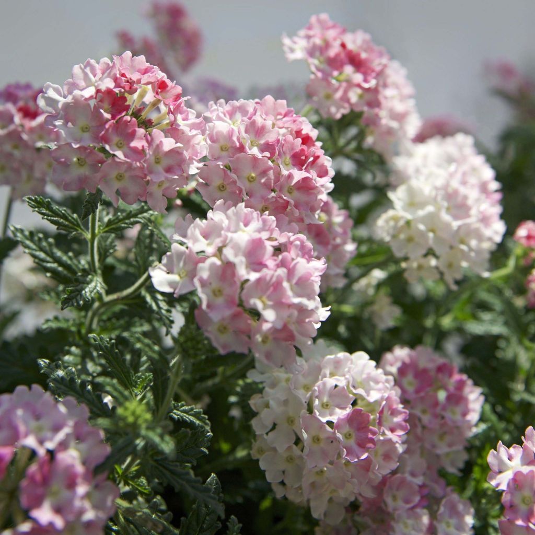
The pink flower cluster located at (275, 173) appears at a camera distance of 30.2 centimeters.
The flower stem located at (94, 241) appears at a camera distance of 31.8 centimeters.
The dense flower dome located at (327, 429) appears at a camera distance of 29.5 centimeters.
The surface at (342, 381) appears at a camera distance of 30.5 centimeters.
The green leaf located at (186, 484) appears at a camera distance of 27.6 centimeters.
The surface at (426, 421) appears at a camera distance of 34.3 centimeters.
